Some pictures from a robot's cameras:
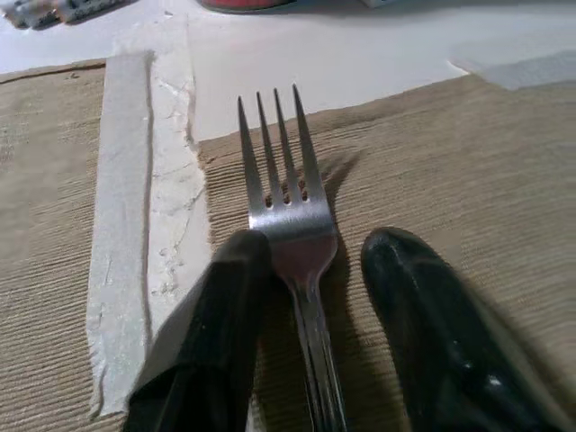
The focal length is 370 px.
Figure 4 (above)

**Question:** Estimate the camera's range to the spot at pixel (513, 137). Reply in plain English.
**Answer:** The estimated depth of the spot at pixel (513, 137) from the camera is 117mm.

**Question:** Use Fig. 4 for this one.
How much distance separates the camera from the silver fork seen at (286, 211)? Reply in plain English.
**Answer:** The distance from the camera to the silver fork seen at (286, 211) is 110mm.

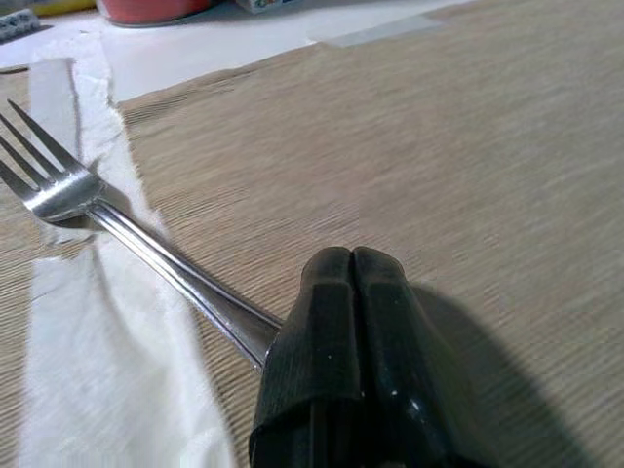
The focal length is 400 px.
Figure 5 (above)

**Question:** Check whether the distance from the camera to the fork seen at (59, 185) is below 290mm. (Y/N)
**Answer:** Y.

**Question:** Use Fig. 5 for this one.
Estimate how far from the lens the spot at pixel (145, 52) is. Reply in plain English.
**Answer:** The camera sees the spot at pixel (145, 52) at a depth of 247mm.

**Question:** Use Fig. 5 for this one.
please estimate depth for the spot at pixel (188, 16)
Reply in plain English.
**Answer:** From the lens, the spot at pixel (188, 16) is about 287mm away.

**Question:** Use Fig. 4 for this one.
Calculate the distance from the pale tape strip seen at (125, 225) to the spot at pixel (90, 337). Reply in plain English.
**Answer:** As the crow flies, the pale tape strip seen at (125, 225) to the spot at pixel (90, 337) is 35mm.

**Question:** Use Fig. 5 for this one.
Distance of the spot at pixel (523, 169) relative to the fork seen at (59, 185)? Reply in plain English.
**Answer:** The 3D distance between the fork seen at (59, 185) and the spot at pixel (523, 169) comes to 165mm.

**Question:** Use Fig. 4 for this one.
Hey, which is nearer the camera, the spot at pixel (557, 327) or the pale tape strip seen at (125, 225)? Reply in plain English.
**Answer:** When the spot at pixel (557, 327) and the pale tape strip seen at (125, 225) are compared by distance to the camera, the closer is the spot at pixel (557, 327).

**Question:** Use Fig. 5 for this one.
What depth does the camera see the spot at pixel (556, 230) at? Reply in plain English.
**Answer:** In camera coordinates, the spot at pixel (556, 230) has a depth of 115mm.

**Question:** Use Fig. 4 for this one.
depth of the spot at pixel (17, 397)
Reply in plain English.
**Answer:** The spot at pixel (17, 397) is at a depth of 85mm.

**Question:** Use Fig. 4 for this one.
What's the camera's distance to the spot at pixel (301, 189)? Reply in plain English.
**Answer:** From the look of it, the spot at pixel (301, 189) is 117mm from the camera.

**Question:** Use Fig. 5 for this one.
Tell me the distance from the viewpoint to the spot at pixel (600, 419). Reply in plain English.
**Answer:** The camera sees the spot at pixel (600, 419) at a depth of 81mm.

